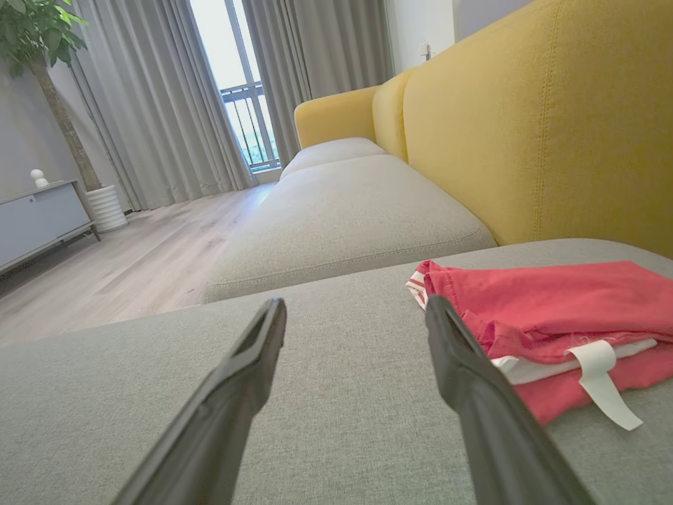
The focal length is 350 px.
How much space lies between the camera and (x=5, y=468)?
0.239m

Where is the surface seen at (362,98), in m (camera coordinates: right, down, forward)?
(0.197, -1.128, 2.627)

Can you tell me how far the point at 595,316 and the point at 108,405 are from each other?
0.381 metres

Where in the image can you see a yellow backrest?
(568, 127)

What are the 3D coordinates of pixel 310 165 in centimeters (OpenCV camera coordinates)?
(-12.0, -40.9, 168.9)

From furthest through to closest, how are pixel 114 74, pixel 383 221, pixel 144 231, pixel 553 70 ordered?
pixel 114 74 → pixel 144 231 → pixel 383 221 → pixel 553 70

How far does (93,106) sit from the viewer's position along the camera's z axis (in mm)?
3451

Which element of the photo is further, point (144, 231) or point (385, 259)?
point (144, 231)

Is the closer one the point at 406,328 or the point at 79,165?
the point at 406,328

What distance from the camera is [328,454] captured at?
0.654ft

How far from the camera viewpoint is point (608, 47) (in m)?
0.448

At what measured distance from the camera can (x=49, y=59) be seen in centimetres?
281.7

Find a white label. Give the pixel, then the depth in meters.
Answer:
[597,366], 0.195 meters

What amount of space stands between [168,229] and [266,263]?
2.368 m

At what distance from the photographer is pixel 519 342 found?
0.204 m

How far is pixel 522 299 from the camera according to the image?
26.9cm

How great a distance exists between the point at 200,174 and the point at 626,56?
12.405 feet

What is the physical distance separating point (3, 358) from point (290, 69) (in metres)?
3.483

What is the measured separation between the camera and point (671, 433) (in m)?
0.170
